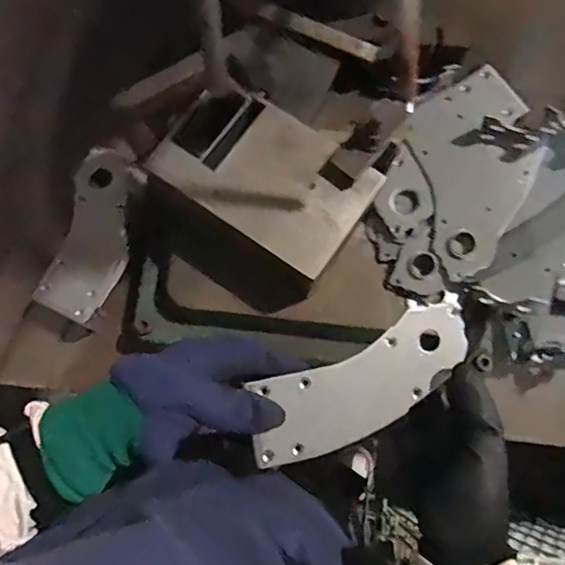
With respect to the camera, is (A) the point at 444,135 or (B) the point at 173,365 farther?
(A) the point at 444,135

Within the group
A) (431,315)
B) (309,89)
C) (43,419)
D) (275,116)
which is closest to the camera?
(43,419)

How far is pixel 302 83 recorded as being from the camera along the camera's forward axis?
54.7 cm

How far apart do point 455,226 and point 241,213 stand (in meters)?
0.202

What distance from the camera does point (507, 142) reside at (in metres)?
0.497

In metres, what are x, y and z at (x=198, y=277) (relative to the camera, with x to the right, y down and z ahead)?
(-0.082, -0.005, 0.523)

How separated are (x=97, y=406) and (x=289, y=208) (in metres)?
0.226

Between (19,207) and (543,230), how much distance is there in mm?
570

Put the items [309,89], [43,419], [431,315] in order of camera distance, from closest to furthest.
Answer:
[43,419]
[431,315]
[309,89]

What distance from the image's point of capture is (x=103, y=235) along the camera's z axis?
0.554 meters

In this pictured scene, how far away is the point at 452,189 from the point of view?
508mm

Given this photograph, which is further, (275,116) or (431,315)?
(275,116)

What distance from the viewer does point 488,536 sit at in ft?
1.099

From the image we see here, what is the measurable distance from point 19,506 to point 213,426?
5.00 inches

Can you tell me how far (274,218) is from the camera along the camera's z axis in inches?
18.50

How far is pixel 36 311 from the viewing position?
588 mm

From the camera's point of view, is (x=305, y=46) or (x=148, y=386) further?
(x=305, y=46)

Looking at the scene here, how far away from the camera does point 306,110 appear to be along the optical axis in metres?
0.541

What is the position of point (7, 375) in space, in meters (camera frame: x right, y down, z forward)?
(-0.299, 0.102, 0.583)

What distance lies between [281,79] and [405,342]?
1.012 ft

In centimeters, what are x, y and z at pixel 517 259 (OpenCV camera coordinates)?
(21.8, -2.1, 49.7)

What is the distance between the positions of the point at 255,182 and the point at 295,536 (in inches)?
11.15

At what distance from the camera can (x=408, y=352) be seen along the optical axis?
15.38 inches
